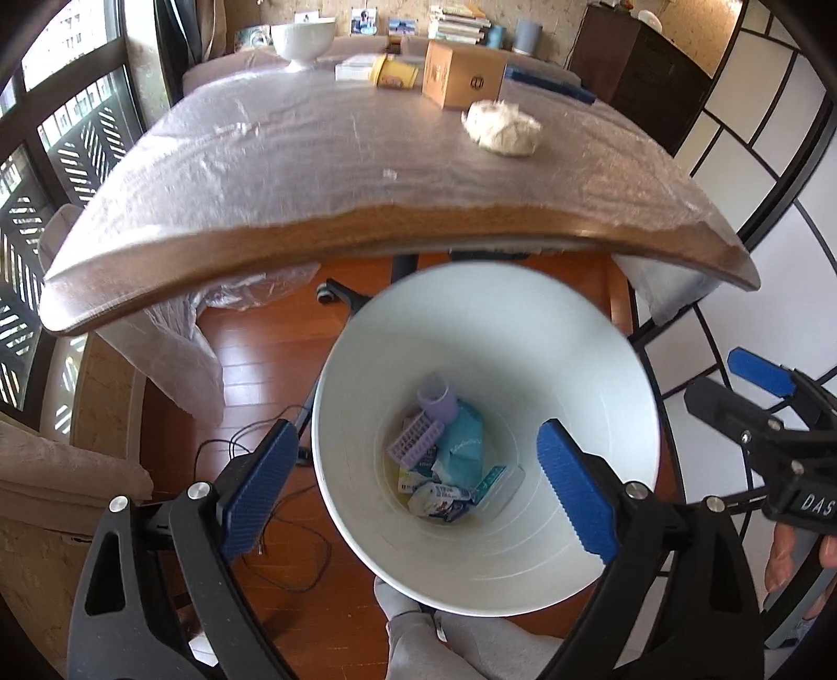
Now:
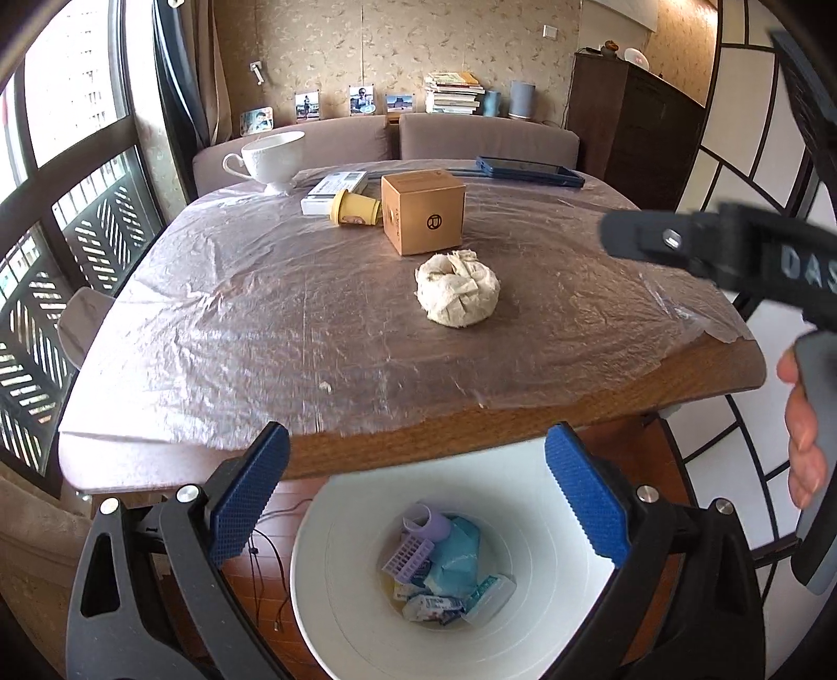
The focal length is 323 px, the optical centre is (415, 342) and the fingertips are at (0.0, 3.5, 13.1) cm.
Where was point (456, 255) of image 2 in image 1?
[502, 104]
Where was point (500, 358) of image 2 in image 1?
[548, 180]
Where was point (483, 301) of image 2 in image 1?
[532, 133]
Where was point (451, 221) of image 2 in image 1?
[491, 85]
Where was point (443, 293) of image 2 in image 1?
[500, 118]
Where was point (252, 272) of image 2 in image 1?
[290, 110]
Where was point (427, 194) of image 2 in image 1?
[473, 57]
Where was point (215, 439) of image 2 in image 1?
[259, 219]
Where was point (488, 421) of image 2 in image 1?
[550, 216]
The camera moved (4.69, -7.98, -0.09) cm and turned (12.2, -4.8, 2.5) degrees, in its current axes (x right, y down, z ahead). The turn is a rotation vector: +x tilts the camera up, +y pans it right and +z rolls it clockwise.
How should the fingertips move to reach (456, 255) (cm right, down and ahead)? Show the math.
In image 1: (502, 104)
Lens distortion: too large to triangulate
Estimated depth ≈ 21.7 cm
Right of the camera ≈ 2.9 cm
Down from the camera ≈ -6.0 cm
From the fingertips = (right, down, depth) - fingertips = (2.9, -6.0, 21.7) - (0.0, 3.5, 13.1) = (2.9, -9.5, 8.6) cm
If I closed now, would that point be between the fingertips? no
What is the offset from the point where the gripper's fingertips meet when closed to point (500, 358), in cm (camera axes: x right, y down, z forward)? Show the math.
In image 1: (548, 180)
Lens distortion: too large to triangulate
Estimated depth ≈ 19.1 cm
Right of the camera ≈ 5.2 cm
Down from the camera ≈ 0.9 cm
From the fingertips = (right, down, depth) - fingertips = (5.2, 0.9, 19.1) - (0.0, 3.5, 13.1) = (5.2, -2.6, 6.0) cm
If I closed now, would that point be between the fingertips? no
